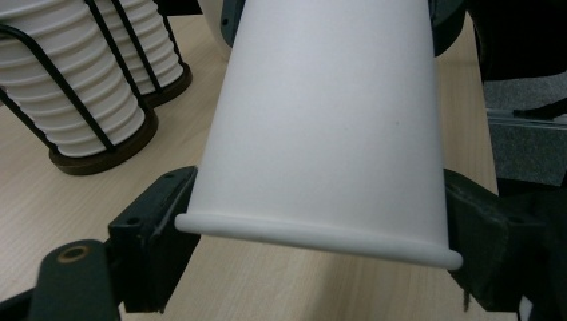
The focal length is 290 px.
Operator: Given pixel 353,226 and pixel 510,117, return the one farther from the camera. Answer in a sentence.
Robot: Of pixel 353,226 and pixel 510,117, the one with the larger depth is pixel 510,117.
Operator: Can you tell how far pixel 512,141 is from the camera? Answer in a sentence.
Robot: Looking through the camera, pixel 512,141 is about 1.072 metres away.
Operator: From this vantage point, how far off is pixel 250,206? Answer in a sentence.
Robot: The distance from the camera to pixel 250,206 comes out to 0.065 metres.
